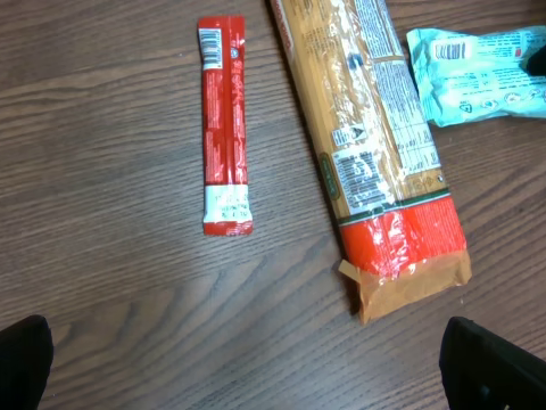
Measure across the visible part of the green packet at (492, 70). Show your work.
Actual size ≈ 6.2 cm
Endpoints: (490, 35), (495, 116)
Size in the image = √((495 - 490)² + (116 - 35)²) = 81 px
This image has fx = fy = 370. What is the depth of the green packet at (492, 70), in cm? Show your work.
Distance = focal length × actual size / size in the image = 370 × 6.2 / 81 = 28.3 cm
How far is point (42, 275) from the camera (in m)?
0.234
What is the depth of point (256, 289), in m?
0.254
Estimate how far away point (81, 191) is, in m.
0.244
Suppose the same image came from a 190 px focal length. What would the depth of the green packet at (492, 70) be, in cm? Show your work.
Distance = focal length × actual size / size in the image = 190 × 6.2 / 81 = 14.5 cm
